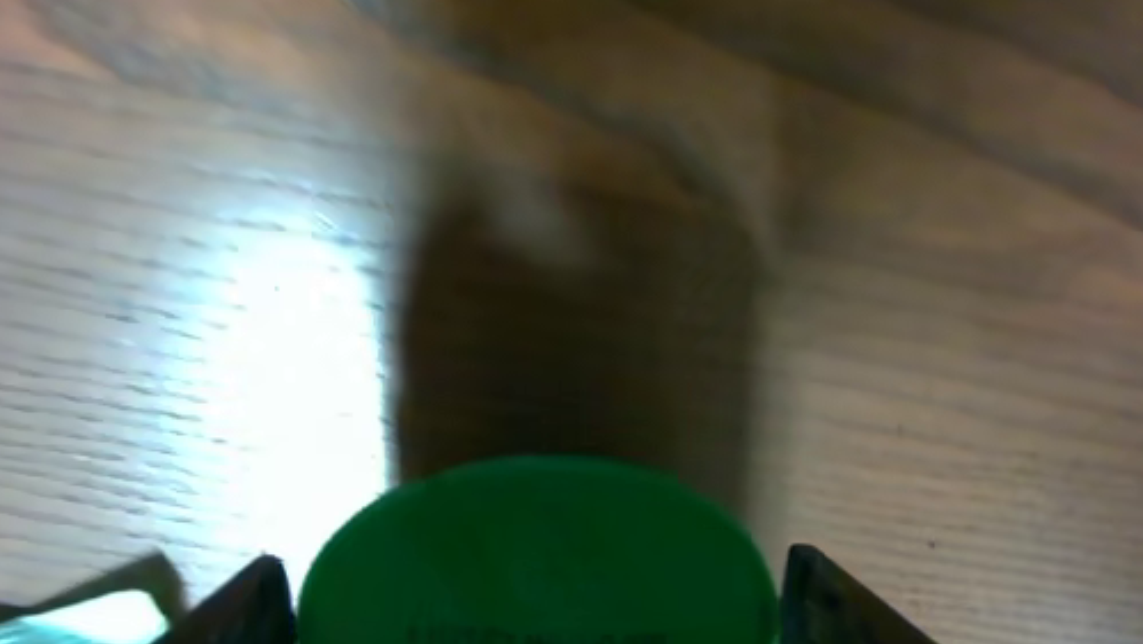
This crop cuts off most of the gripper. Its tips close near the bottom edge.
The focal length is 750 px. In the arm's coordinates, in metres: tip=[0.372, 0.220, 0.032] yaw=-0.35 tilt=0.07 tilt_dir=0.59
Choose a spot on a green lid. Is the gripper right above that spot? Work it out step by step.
Green lid: pixel (539, 601)
Spot straight below the gripper: (522, 620)
Error right in the image ≈ 0.002 m
Error up in the image ≈ 0.007 m
Image right, in the arm's axes = (cos(yaw), sin(yaw)) = (cos(-0.35), sin(-0.35)) = (0.939, -0.343)
Image up, in the arm's axes = (-sin(yaw), cos(yaw)) = (0.343, 0.939)
Move = error right × image right + error up × image up = 0.002 × (0.939, -0.343) + 0.007 × (0.343, 0.939) = (0.004, 0.006) m
Goal = tip + move = (0.372, 0.220) + (0.004, 0.006) = (0.376, 0.226) m
Length of the move = √(0.004² + 0.006²) = 0.007 m
Lined up (within 0.02 m)? 0.007 < 0.02, so yes
